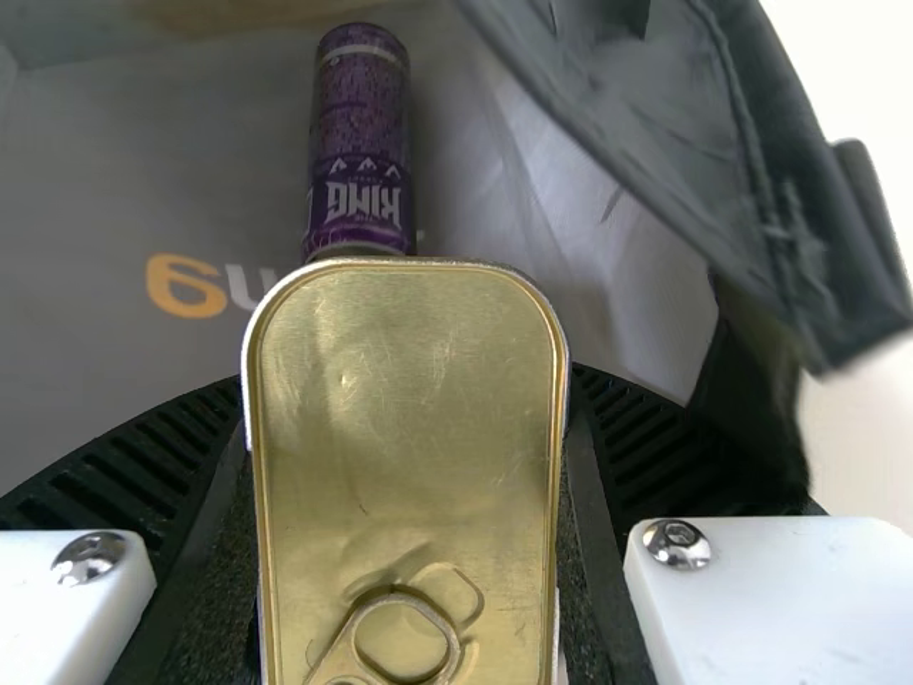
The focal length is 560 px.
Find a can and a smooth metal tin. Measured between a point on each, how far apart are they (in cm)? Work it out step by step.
Can: pixel (360, 193), depth ≈ 27.2 cm
Smooth metal tin: pixel (407, 378), depth ≈ 9.6 cm
Difference across the image ≈ 8.7 cm
Depth difference = 27.2 - 9.6 = 17.6 cm
Straight-line distance = √(difference across the image² + depth difference²) = √(8.7² + 17.6²) = 19.6 cm
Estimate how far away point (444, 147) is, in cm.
33.8
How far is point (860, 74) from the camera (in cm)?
27.6
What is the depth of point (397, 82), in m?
0.316
